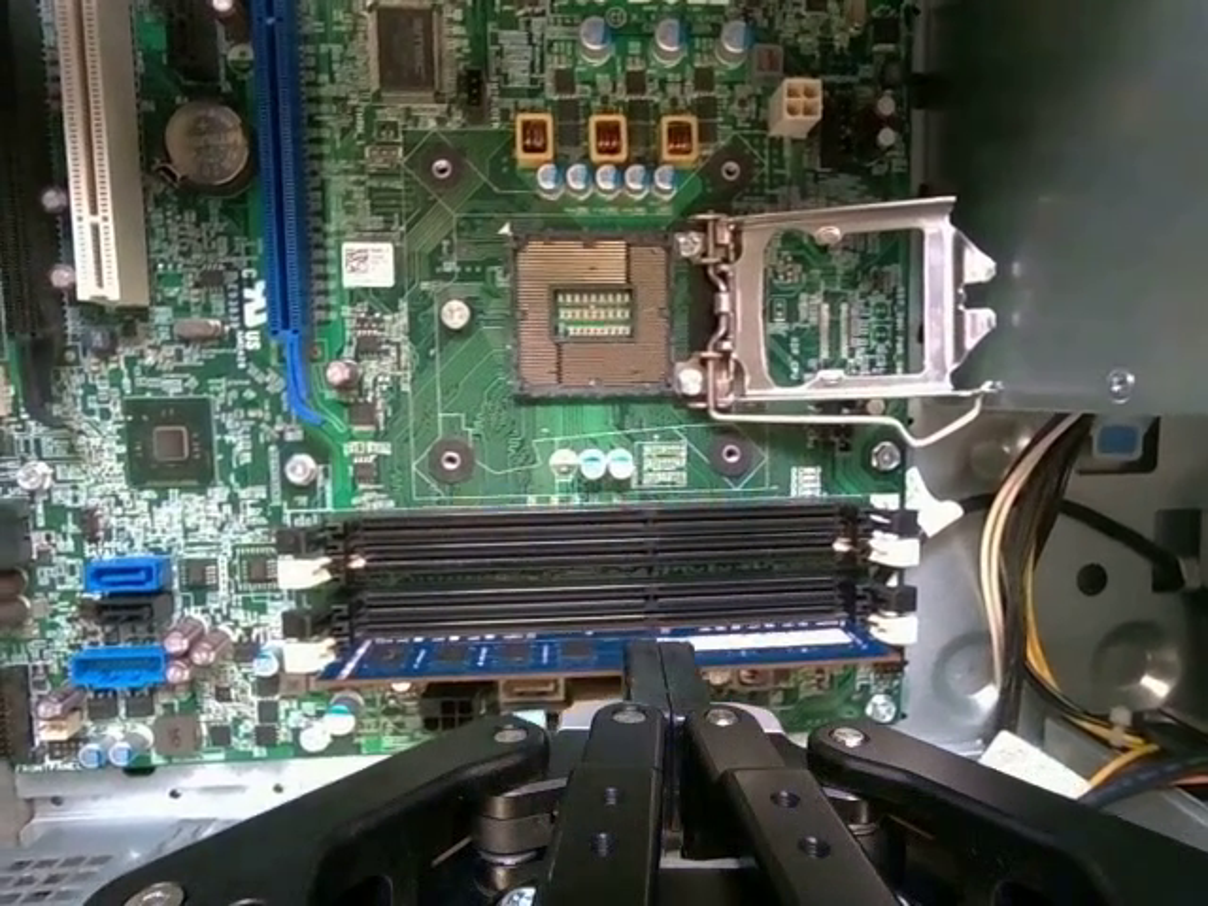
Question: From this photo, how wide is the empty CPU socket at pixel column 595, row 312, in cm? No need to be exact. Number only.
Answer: 4

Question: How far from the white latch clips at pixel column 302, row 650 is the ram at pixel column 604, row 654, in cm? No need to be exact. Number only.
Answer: 7

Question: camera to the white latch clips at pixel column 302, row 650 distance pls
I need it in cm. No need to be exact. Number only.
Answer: 18

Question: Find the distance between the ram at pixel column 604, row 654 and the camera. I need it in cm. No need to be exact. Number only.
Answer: 19

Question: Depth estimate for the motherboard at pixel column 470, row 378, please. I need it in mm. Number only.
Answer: 197

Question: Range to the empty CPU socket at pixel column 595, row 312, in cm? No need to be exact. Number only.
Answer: 20

